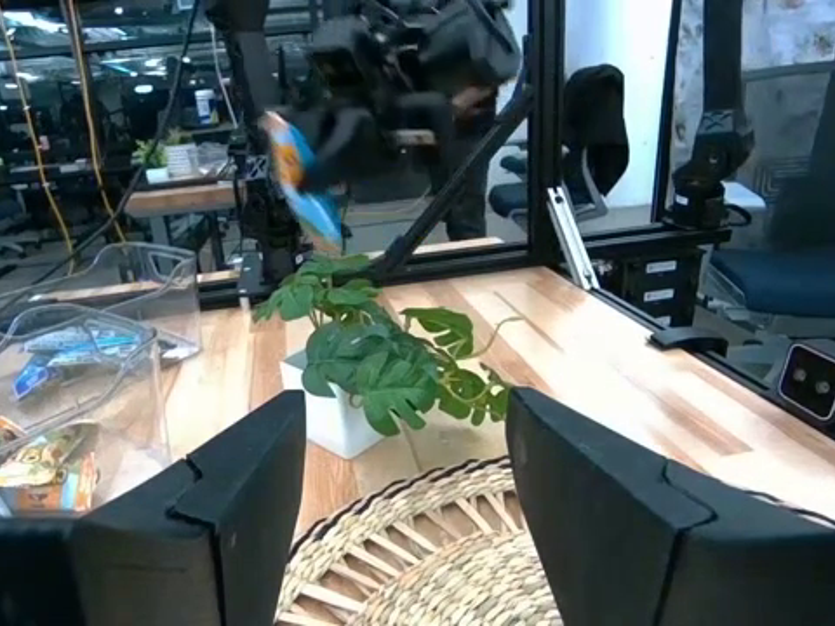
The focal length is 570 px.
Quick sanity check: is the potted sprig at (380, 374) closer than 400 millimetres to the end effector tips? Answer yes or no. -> Yes
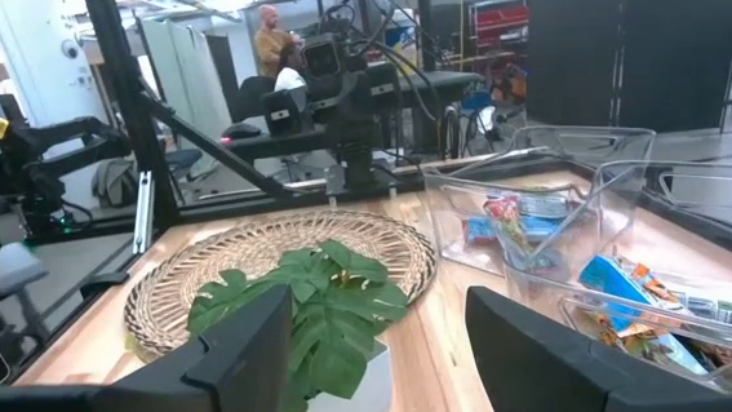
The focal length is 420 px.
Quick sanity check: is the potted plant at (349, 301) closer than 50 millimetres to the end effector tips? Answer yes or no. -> No
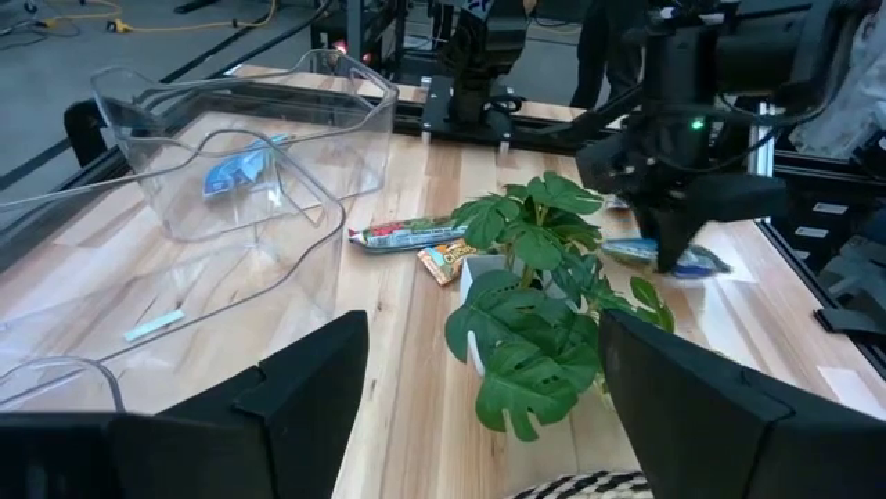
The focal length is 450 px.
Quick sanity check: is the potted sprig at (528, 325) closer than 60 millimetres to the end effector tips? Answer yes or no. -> No
